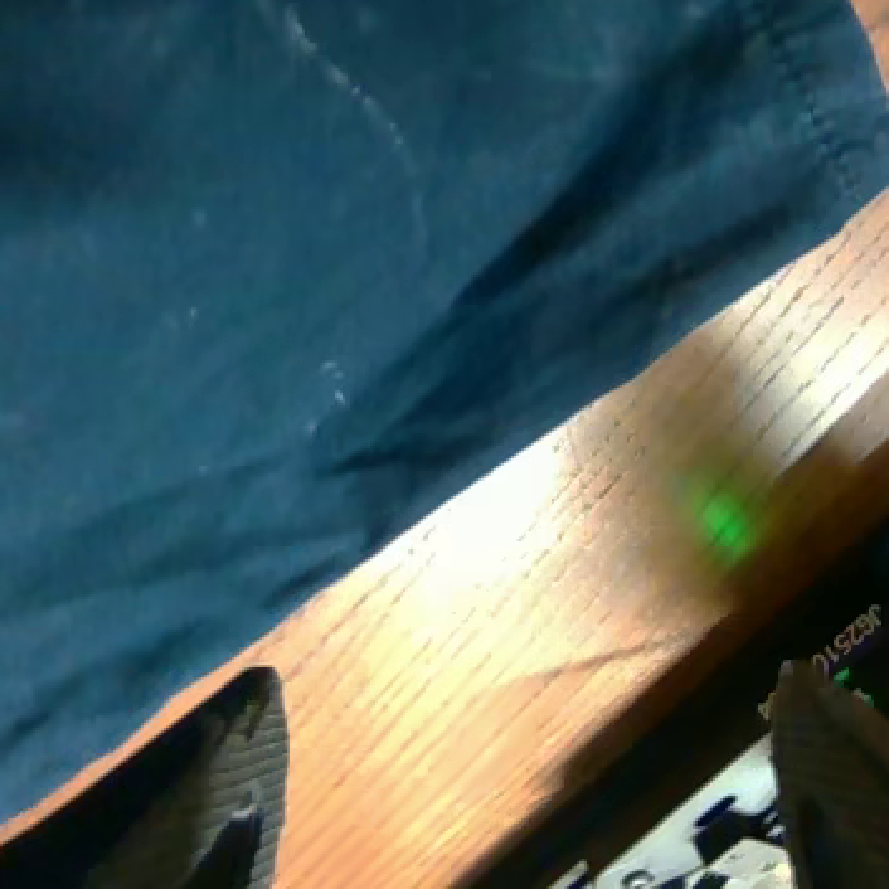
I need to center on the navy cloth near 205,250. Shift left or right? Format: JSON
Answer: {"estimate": "left"}
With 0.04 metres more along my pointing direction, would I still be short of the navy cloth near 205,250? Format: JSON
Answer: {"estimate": true}
